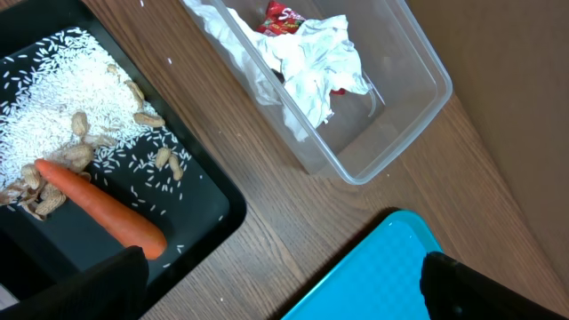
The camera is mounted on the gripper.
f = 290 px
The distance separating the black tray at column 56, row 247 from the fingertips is eleven inches.
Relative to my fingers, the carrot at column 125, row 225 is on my left.
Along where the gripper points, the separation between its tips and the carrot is five inches.
